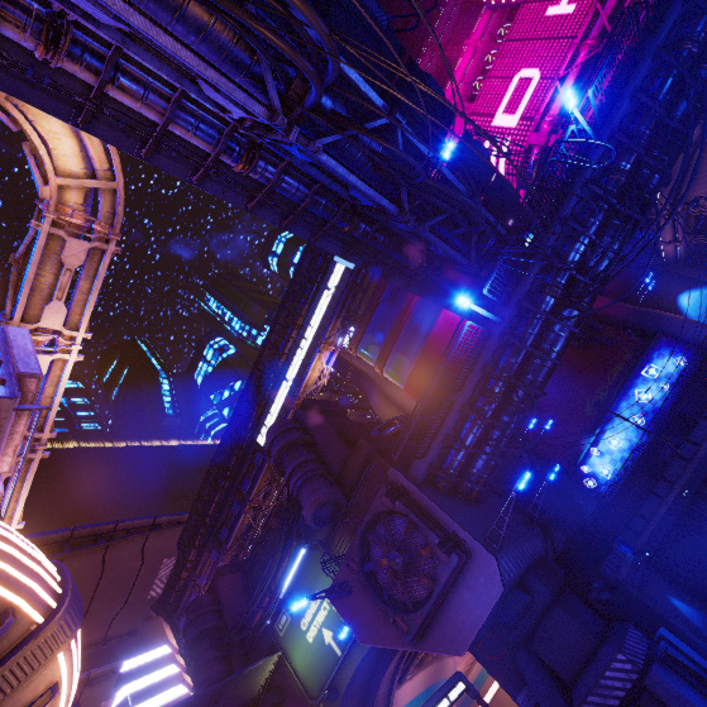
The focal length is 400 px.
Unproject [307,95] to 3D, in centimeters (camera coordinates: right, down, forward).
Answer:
(-95, -543, 842)

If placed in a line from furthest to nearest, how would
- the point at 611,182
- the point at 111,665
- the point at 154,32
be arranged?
the point at 611,182 > the point at 111,665 > the point at 154,32

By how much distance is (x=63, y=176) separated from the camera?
15.0 metres

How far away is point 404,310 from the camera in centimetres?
4470

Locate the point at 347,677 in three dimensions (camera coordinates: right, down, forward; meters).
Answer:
(-0.35, 18.96, 24.09)

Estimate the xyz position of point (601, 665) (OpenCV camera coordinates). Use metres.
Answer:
(8.94, 11.23, 14.67)

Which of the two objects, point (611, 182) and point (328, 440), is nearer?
point (611, 182)

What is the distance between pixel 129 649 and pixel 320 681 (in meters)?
37.8

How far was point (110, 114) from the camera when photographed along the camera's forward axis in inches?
411

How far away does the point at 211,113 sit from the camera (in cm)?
1196

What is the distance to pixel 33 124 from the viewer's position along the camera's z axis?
1391 cm

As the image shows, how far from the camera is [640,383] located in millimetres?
29190

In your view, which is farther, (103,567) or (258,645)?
(258,645)

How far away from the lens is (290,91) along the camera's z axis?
348 inches

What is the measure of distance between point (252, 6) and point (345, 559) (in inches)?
742

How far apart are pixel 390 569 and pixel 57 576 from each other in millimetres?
14809

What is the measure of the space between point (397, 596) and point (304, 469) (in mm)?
10130

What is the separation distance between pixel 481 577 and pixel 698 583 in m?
15.1

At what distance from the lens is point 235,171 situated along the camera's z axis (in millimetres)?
12645

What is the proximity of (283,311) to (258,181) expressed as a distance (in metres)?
39.1

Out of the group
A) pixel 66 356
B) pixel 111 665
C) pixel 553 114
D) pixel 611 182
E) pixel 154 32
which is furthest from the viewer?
pixel 553 114

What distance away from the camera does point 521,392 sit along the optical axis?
58.0 ft

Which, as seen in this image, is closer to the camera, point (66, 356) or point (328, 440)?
point (66, 356)
